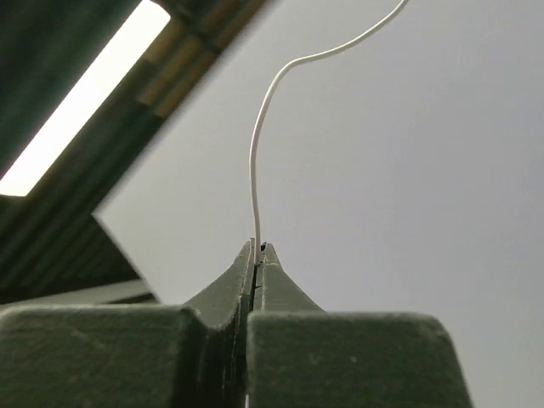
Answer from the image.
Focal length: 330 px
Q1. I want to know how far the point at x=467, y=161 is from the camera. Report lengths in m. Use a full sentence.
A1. From where the picture was taken, the point at x=467, y=161 is about 0.548m away.

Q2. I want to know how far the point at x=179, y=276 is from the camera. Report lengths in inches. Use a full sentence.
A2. Seen from the camera, the point at x=179, y=276 lies at a depth of 29.6in.

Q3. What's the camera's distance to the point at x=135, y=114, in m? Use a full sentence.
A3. From the viewpoint of this photo, the point at x=135, y=114 is 2.292m away.

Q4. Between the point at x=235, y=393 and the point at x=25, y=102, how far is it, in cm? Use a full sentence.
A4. From the point at x=25, y=102 to the point at x=235, y=393 it is 187.4cm.

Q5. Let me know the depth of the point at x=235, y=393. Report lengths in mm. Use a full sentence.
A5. Measured from the camera, the point at x=235, y=393 is 71mm away.

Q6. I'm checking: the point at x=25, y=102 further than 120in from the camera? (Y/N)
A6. N

